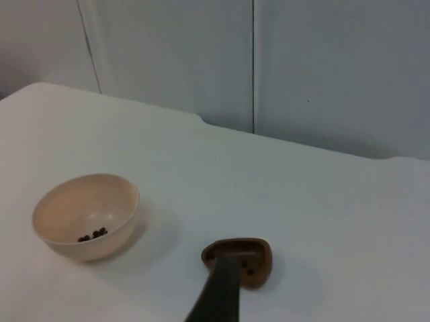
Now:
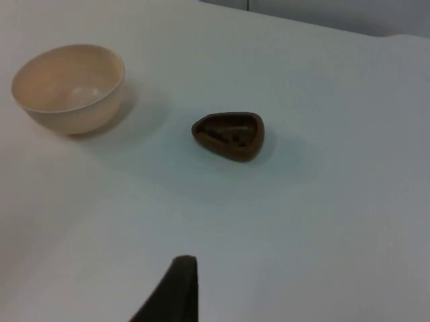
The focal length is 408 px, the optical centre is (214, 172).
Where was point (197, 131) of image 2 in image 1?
[207, 258]
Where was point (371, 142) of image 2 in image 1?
[376, 268]
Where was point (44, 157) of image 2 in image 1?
[58, 285]
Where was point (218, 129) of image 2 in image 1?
[226, 255]
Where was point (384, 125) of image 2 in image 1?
[388, 249]
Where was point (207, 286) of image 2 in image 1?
out of view
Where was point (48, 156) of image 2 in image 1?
[61, 284]
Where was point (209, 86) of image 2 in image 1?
[217, 208]
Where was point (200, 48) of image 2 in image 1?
[209, 170]
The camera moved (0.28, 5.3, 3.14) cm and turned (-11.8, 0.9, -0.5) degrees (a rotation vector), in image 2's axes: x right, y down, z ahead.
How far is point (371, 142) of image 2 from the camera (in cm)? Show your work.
Match in image 1: (376, 268)
Lens distortion: small
With the camera's turn undone = (376, 268) rotated by (11.8, -0.9, 0.5) degrees = (364, 183)
Parallax in y = 183 - 142 = 41 px
Pixels from centre = 183 - 172 = 11 px
Depth = (focal length × move down - pixels from centre × move ahead) / parallax = (408 × 5.3 - 11 × 3.14) / 41 = (2162.4 - 34.54) / 41 = 2127.86 / 41 = 51.9 cm
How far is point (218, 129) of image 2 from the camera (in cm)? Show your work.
Match in image 1: (226, 255)
Lens distortion: small
With the camera's turn undone = (226, 255) rotated by (11.8, -0.9, 0.5) degrees = (219, 170)
Parallax in y = 170 - 129 = 41 px
Pixels from centre = 170 - 172 = -2 px
Depth = (focal length × move down - pixels from centre × move ahead) / parallax = (408 × 5.3 - (-2) × 3.14) / 41 = (2162.4 - (-6.28)) / 41 = 2168.68 / 41 = 52.9 cm
